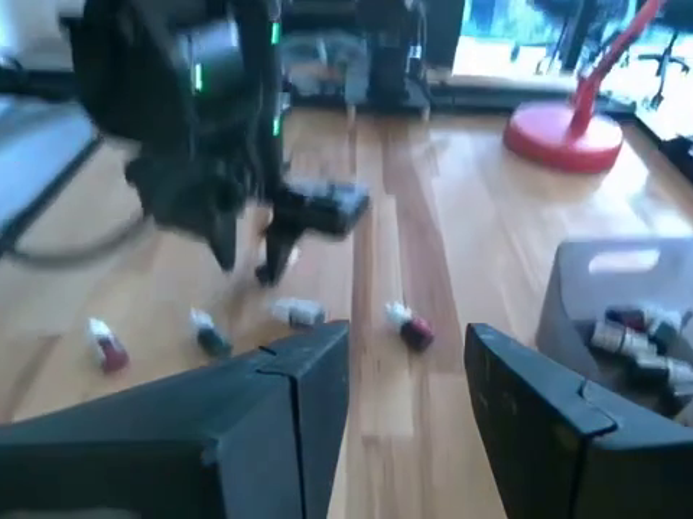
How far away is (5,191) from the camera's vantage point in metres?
0.52

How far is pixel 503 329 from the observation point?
0.38 m

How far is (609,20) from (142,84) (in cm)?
355.4

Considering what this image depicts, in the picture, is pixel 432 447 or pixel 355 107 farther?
pixel 355 107

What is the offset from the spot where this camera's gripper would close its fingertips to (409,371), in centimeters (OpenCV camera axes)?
(3.1, 6.6, 24.0)

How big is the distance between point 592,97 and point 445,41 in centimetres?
51.3

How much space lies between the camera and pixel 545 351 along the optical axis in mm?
357

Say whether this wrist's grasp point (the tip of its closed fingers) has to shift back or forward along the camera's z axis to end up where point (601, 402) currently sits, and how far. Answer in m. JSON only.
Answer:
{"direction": "back", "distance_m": 0.044}

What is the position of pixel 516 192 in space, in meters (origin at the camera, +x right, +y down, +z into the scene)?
(0.196, -0.078, 0.529)

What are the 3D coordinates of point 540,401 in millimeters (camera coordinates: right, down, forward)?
(29, 21, 67)

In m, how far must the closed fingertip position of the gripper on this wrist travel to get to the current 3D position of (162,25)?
0.20

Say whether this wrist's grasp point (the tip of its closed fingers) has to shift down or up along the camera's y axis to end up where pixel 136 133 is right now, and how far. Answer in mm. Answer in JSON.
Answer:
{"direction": "up", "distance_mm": 84}

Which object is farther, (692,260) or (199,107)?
(692,260)

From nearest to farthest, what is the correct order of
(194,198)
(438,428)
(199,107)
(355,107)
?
(199,107), (194,198), (438,428), (355,107)

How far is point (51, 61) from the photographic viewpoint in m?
0.74

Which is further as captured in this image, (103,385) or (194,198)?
(103,385)

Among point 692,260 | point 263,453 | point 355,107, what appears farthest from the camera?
point 355,107

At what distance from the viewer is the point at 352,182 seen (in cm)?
53.9

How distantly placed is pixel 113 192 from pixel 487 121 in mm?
496

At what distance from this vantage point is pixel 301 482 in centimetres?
6.2

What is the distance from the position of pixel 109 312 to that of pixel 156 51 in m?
0.24

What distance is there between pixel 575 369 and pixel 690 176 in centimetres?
40.4

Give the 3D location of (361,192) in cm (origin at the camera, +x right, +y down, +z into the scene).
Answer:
(1.1, -4.9, 33.7)

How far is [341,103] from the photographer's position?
2.238 feet

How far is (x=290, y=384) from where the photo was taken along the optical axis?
6.5cm

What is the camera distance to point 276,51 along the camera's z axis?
0.970 ft

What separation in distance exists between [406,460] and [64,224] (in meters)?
0.40
